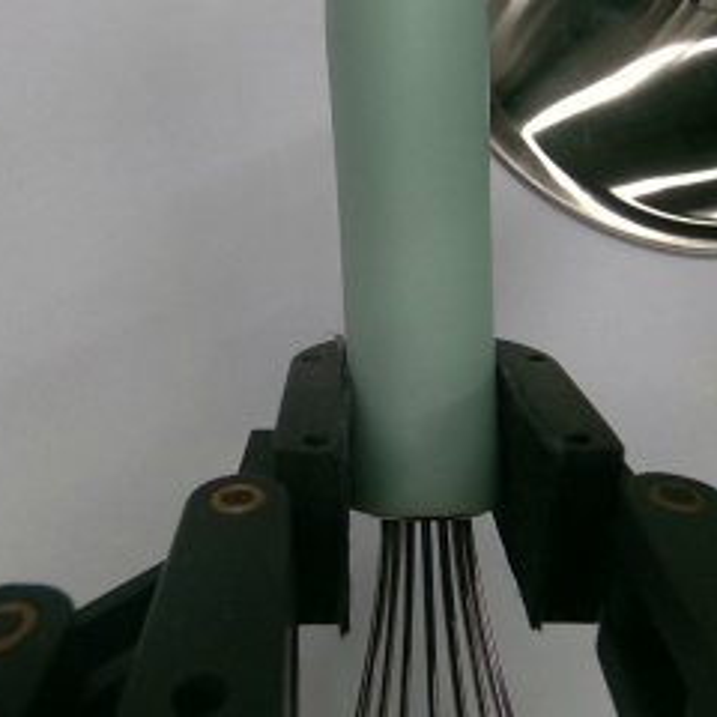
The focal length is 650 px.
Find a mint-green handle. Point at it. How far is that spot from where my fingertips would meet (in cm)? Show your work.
Where the fingertips would meet: pixel (405, 402), depth: about 11.4 cm
Mint-green handle: pixel (407, 52), depth: about 8.1 cm
Ahead = object depth - fingertip depth = 8.1 - 11.4 = -3.3 cm
Right of the fingertips: about -0.2 cm
Down from the fingertips: about -4.6 cm
Straight-line distance = sqrt(ahead^2 + right^2 + down^2) = sqrt((-3.3)^2 + (-0.2)^2 + (-4.6)^2) = 5.7 cm
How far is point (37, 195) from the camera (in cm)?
16.2
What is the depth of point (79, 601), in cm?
13.6
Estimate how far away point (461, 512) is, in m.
0.092
